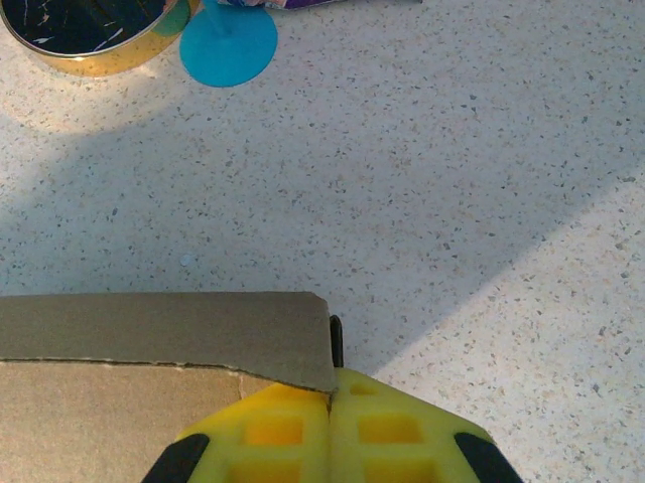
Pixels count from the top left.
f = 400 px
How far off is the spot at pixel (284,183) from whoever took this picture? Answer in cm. 26.3 cm.
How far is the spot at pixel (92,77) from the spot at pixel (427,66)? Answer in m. 0.251 m.
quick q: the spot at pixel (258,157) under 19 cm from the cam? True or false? False.
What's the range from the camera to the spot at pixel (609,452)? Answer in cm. 20.9 cm.
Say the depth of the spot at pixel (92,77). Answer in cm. 29.9 cm.
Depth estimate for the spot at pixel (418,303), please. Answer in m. 0.236 m.
